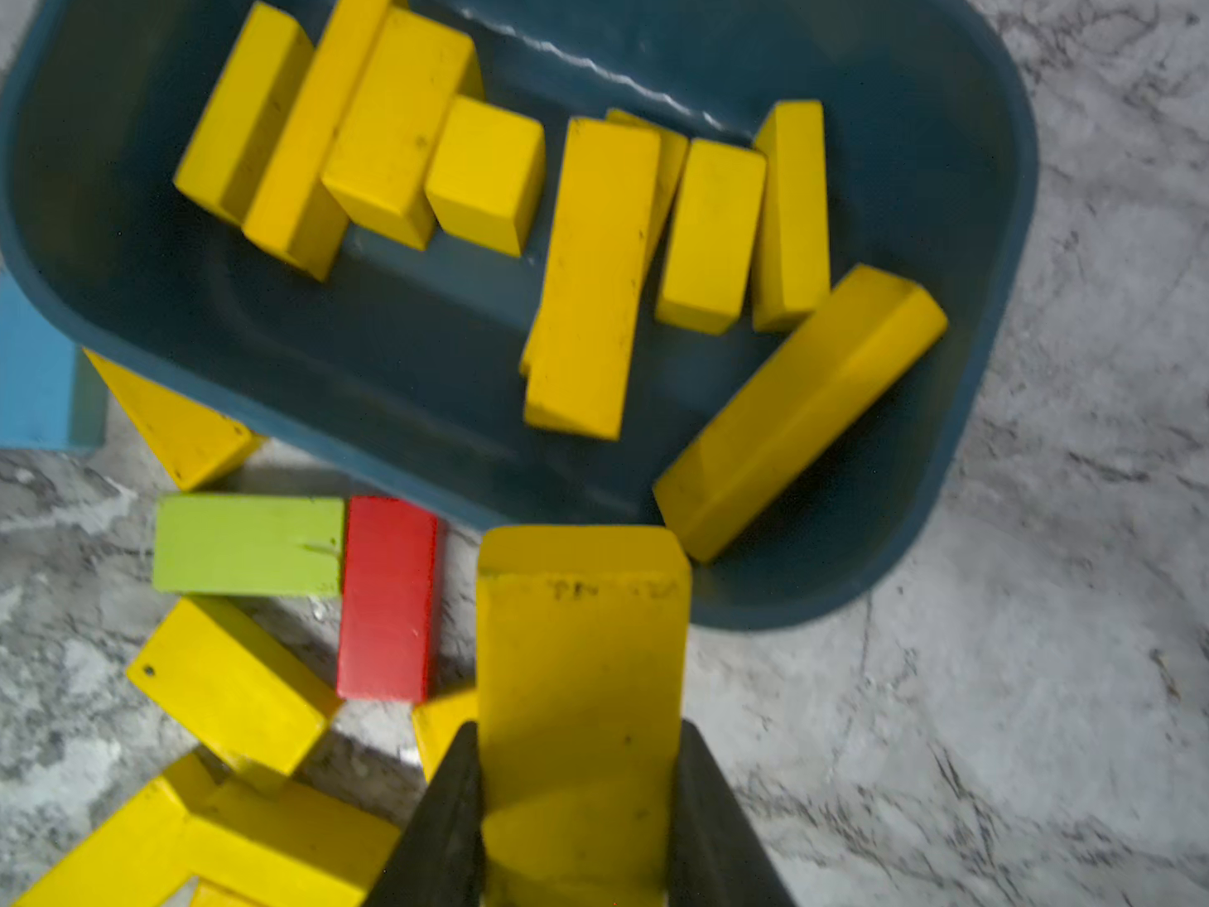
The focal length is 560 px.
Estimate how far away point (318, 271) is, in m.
0.188
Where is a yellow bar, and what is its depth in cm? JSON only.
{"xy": [425, 57], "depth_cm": 17.2}
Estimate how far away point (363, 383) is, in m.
0.193
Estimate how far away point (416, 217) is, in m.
0.179
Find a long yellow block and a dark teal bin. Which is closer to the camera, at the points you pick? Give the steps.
Long yellow block: pixel (127, 868), depth ≈ 17.1 cm
Dark teal bin: pixel (369, 368), depth ≈ 19.4 cm
Compare the depths: 17.1 < 19.4
Closer to the camera: long yellow block
